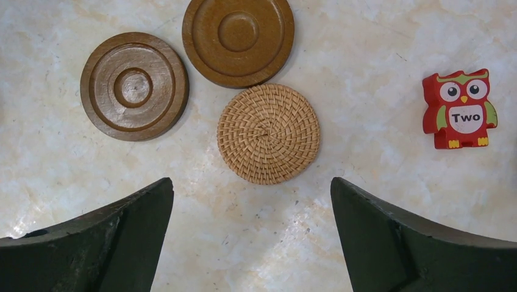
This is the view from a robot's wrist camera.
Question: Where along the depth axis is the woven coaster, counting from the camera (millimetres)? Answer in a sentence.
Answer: The woven coaster sits about 257 millimeters away.

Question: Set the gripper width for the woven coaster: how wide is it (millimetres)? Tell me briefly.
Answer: Just about 99 millimeters.

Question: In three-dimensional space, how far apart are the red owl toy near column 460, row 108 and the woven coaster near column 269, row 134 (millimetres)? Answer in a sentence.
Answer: My estimate is 174 millimeters.

